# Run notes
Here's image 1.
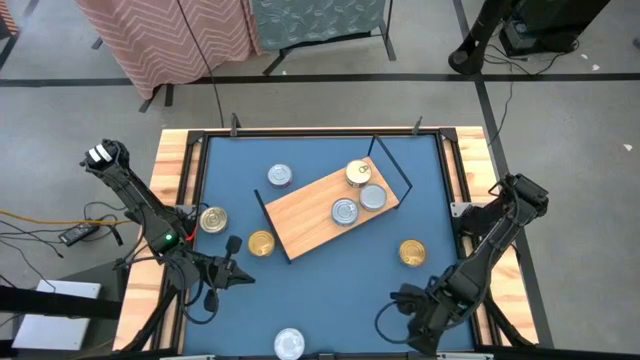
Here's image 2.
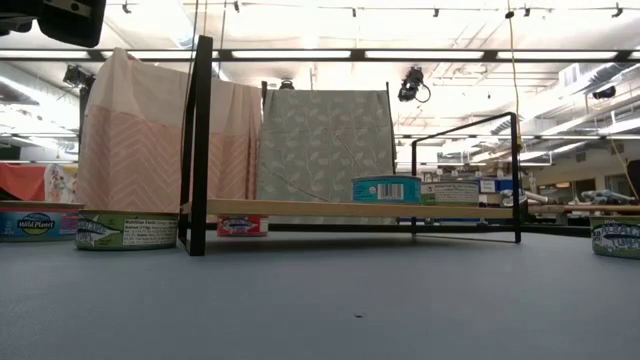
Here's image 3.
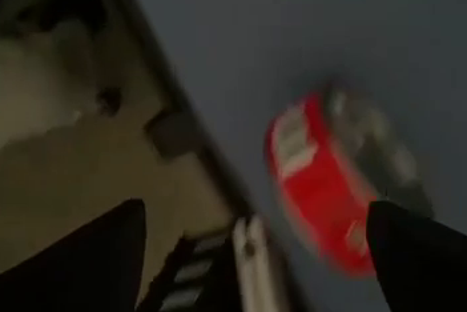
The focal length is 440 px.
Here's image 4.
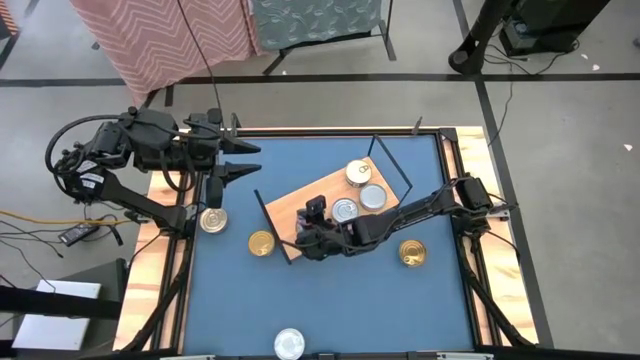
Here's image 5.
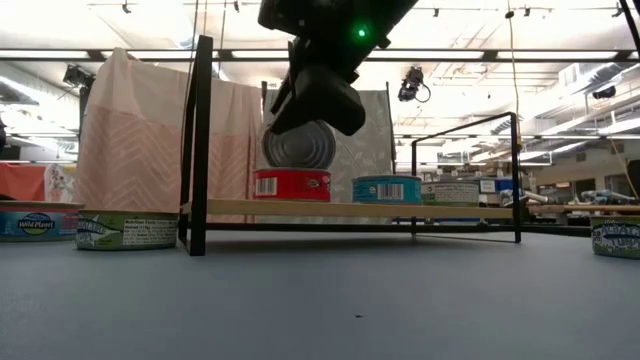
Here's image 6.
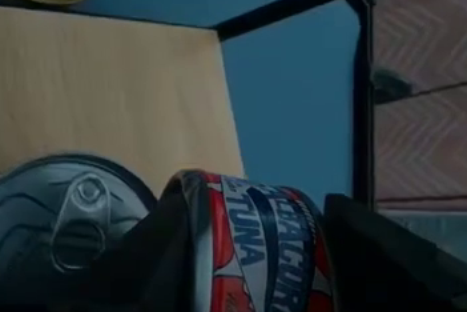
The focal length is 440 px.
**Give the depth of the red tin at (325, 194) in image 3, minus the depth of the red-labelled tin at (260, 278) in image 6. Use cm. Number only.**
8.1

